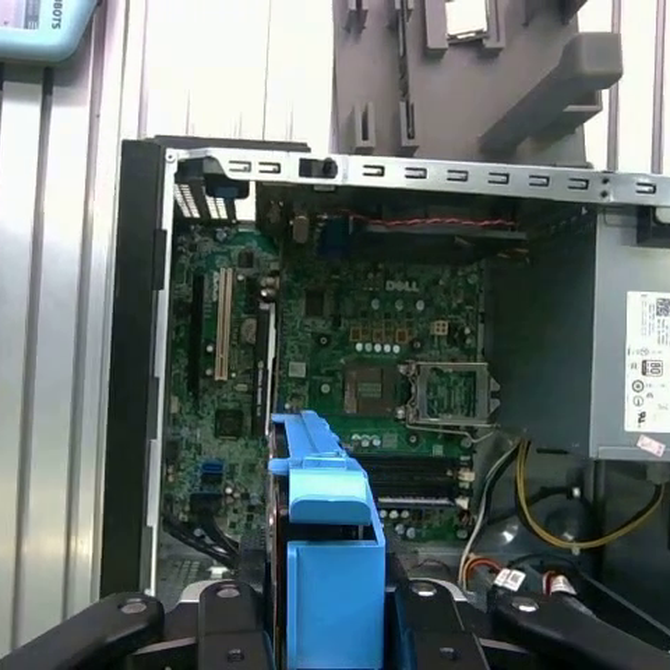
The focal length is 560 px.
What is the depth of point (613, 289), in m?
0.304
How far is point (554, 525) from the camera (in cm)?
44.9
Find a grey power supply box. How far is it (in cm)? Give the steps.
Location: (660, 351)
Endpoints: (606, 458), (609, 213)
Span in the image = sqrt((609 - 606)^2 + (458 - 213)^2) = 245 px
Real span: about 13.6 cm
Depth = focal length * real span / span in the image = 560 * 13.6 / 245 = 31.1 cm
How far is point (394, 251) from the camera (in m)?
0.358
